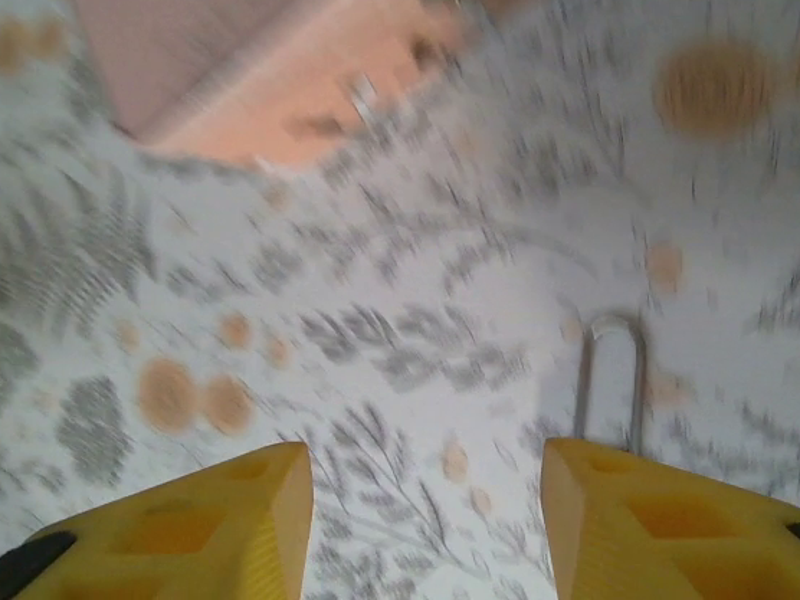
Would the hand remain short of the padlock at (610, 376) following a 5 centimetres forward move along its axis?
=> yes
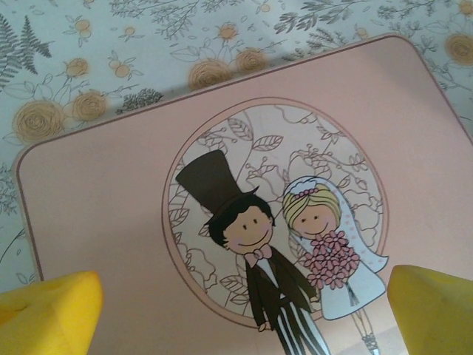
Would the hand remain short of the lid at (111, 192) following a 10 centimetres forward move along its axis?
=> no
